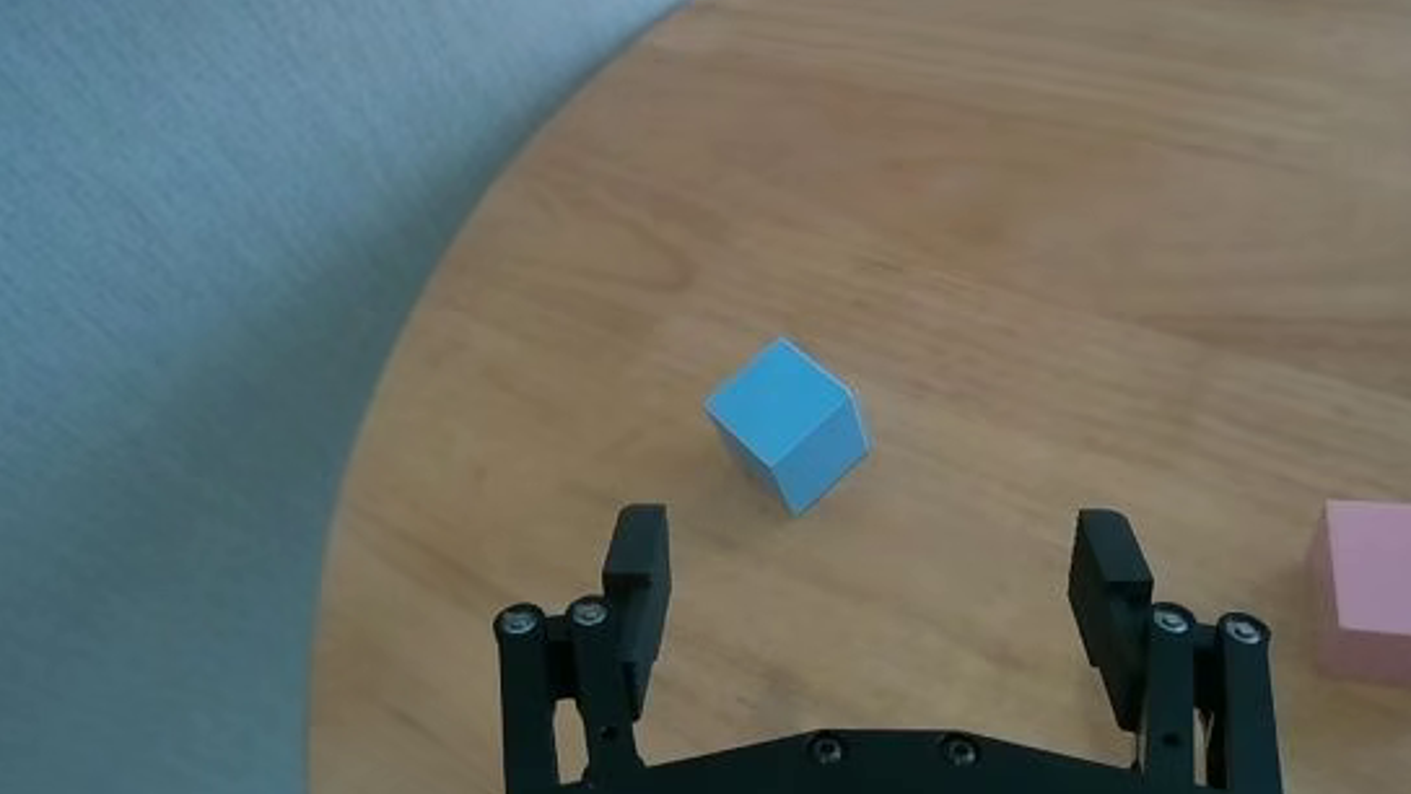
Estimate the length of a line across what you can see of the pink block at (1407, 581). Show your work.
True span ≈ 3.9 cm
Edges: (1407, 504), (1407, 683)
Span in pixels = 683 − 504 = 179 px
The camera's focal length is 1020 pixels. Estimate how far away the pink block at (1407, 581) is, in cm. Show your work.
Distance from the camera = focal length × true span / span in pixels = 1020 × 3.9 / 179 = 22.2 cm
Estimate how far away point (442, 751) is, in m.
0.27
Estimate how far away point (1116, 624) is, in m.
0.14
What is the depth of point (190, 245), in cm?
41.7
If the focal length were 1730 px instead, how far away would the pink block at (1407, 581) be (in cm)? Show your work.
Distance from the camera = focal length × true span / span in pixels = 1730 × 3.9 / 179 = 37.7 cm
